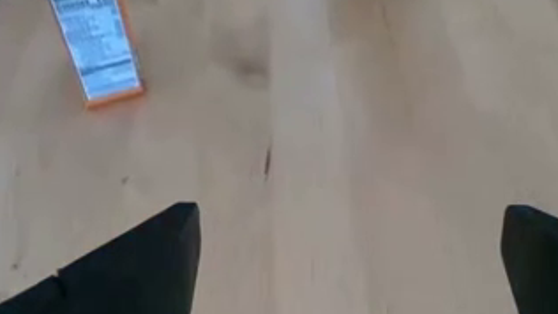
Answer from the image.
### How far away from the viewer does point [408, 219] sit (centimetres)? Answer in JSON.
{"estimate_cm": 33.4}

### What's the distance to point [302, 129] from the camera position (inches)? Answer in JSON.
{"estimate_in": 15.1}

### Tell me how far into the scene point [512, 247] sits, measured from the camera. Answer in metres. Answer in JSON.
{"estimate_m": 0.101}

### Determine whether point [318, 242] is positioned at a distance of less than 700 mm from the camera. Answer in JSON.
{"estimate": true}

